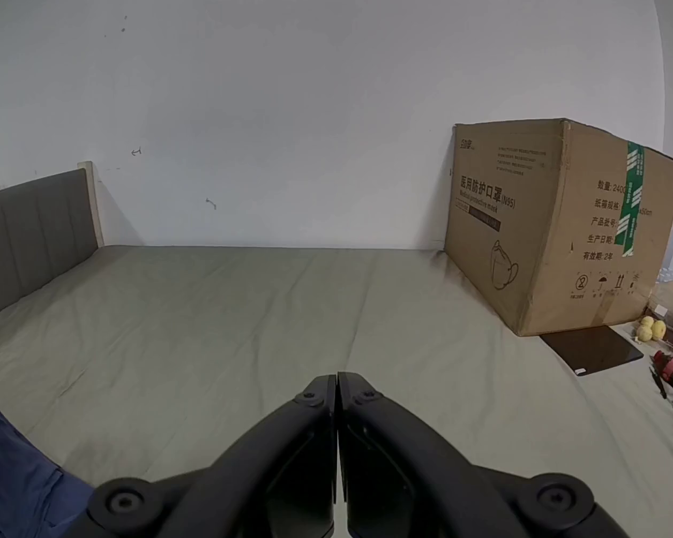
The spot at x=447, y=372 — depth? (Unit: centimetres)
53.6 cm
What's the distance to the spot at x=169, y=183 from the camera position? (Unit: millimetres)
1064 mm
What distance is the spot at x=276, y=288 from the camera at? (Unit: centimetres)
83.6 cm
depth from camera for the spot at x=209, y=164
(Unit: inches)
41.0 in
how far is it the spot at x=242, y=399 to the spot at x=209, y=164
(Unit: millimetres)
898 mm
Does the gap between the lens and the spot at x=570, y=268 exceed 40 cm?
yes
